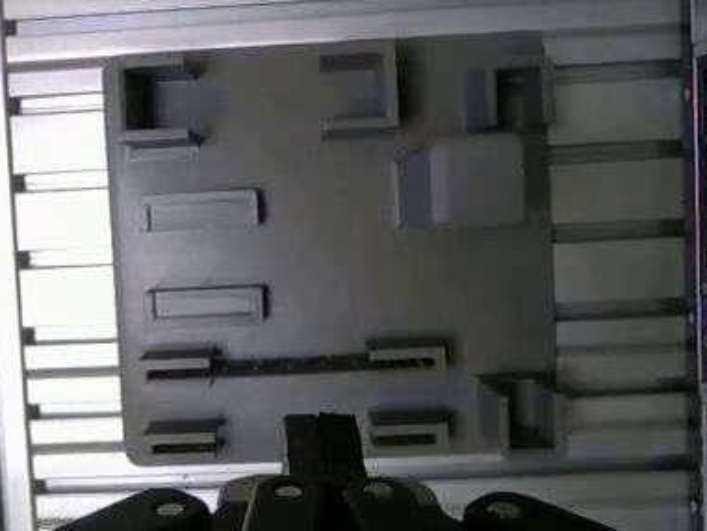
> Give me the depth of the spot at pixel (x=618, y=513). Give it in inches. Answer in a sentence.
Measured from the camera, the spot at pixel (x=618, y=513) is 15.5 inches away.
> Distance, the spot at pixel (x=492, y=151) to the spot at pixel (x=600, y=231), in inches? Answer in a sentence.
A string stretched from the spot at pixel (x=492, y=151) to the spot at pixel (x=600, y=231) would measure 6.8 inches.
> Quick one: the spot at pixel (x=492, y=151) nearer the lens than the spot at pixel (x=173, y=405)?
yes
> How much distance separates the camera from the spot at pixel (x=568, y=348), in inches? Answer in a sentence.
From the viewpoint of this photo, the spot at pixel (x=568, y=348) is 15.1 inches away.
